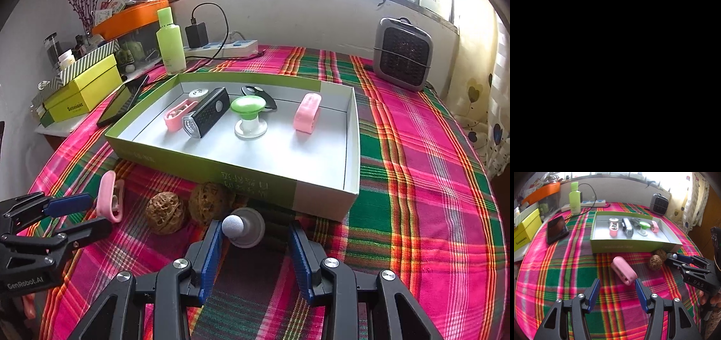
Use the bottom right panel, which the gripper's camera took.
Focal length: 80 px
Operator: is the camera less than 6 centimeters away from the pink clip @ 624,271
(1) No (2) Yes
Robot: 1
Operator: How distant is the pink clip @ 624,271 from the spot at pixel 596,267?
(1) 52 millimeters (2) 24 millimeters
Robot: 1
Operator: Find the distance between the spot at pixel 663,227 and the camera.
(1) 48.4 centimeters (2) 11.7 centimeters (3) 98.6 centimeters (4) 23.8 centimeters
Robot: 4
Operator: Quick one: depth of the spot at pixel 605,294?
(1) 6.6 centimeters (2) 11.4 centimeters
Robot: 2
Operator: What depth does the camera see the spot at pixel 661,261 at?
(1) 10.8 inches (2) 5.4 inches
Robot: 2
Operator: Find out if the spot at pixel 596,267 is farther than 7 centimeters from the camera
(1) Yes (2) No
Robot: 1
